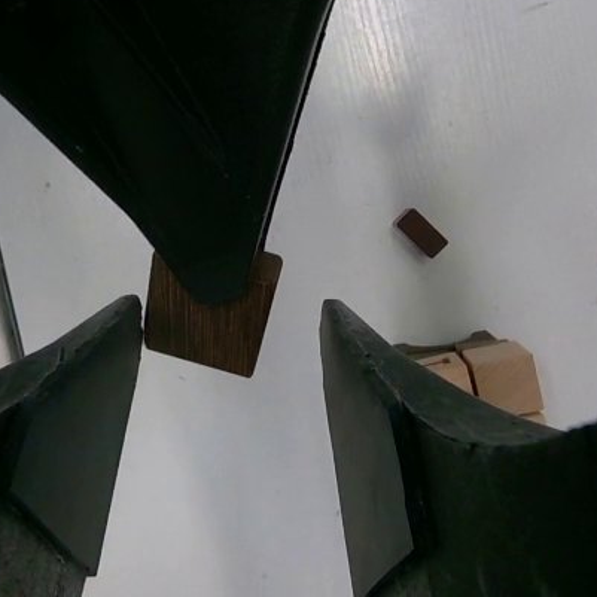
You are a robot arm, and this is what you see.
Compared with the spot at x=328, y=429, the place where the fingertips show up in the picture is higher.
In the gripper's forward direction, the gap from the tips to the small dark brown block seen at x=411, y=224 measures 145 millimeters.
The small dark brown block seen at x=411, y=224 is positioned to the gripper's right.
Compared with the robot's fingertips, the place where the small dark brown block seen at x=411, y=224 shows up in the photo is higher.
